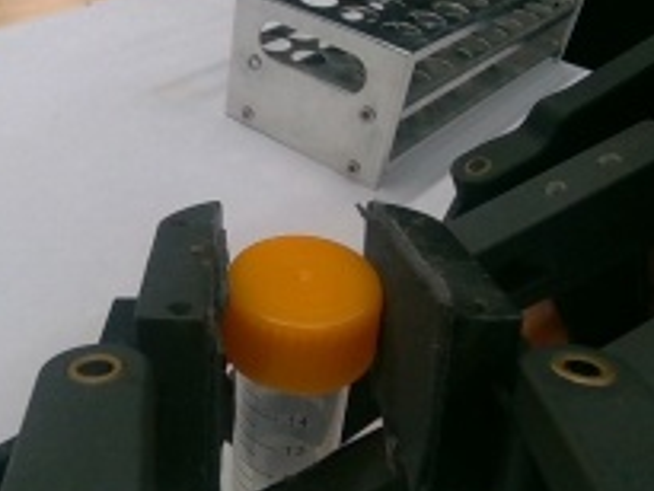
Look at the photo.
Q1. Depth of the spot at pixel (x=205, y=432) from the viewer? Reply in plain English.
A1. 0.078 metres.

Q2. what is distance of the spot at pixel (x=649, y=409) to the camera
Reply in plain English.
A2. The depth is 0.069 metres.

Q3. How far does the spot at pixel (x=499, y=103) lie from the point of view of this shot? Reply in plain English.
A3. About 0.452 metres.

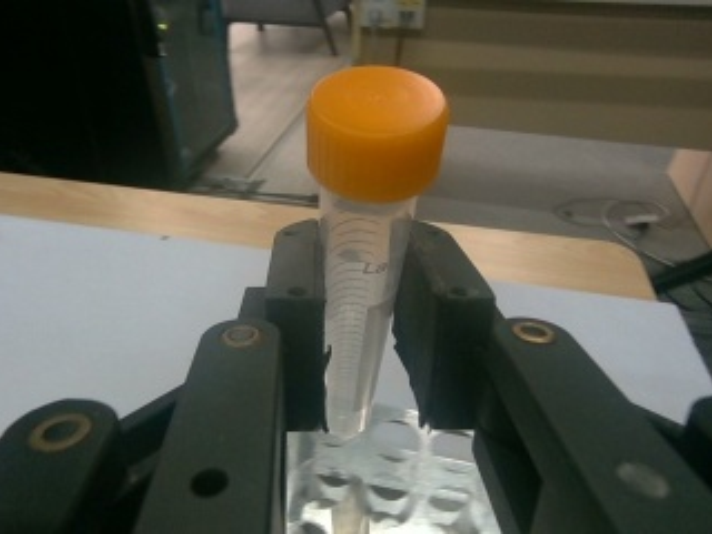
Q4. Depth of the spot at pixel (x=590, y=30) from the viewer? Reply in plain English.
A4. 1.229 metres.

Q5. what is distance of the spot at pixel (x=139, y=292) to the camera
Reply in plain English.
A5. The depth is 0.352 metres.

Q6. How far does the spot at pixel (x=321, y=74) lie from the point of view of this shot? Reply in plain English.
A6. About 2.934 metres.

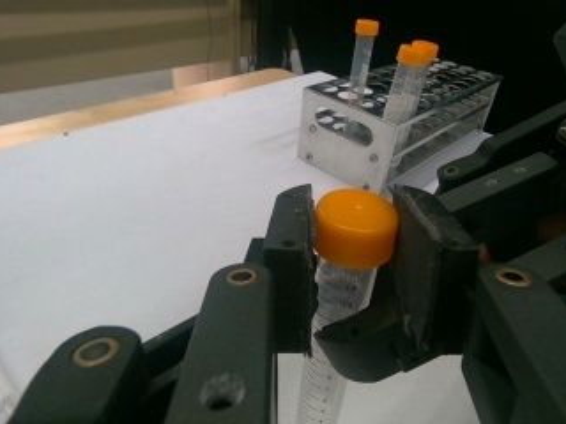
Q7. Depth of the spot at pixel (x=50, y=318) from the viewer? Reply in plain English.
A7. 0.228 metres.

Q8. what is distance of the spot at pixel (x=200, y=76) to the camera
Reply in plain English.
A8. The depth is 2.012 metres.

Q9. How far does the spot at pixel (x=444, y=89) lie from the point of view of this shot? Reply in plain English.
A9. About 0.379 metres.

